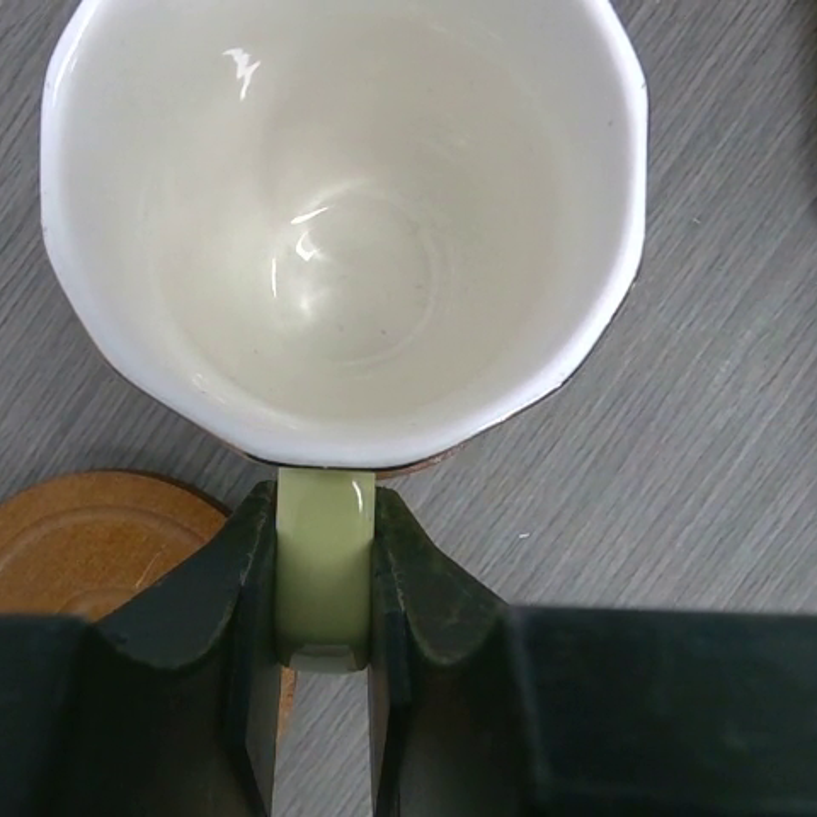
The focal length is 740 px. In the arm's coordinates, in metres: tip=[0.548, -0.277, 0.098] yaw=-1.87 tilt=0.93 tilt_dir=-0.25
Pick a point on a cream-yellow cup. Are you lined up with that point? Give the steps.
Cream-yellow cup: pixel (344, 222)
Where the gripper would land if lowered straight down: (320, 501)
Offset right in the picture ≈ 0.005 m
Offset up in the picture ≈ 0.055 m
Picture right, in the arm's axes = (cos(yaw), sin(yaw)) = (cos(-1.87), sin(-1.87)) = (-0.295, -0.956)
Picture up, in the arm's axes = (-sin(yaw), cos(yaw)) = (0.956, -0.295)
Move = offset right · picture right + offset up · picture up = 0.005 · (-0.295, -0.956) + 0.055 · (0.956, -0.295) = (0.051, -0.021) m
New position = tip + move = (0.548, -0.277) + (0.051, -0.021) = (0.599, -0.298) m
Length of the move = √(0.051² + (-0.021)²) = 0.055 m
Lined up (within 0.02 m)? 0.055 ≥ 0.02, so no
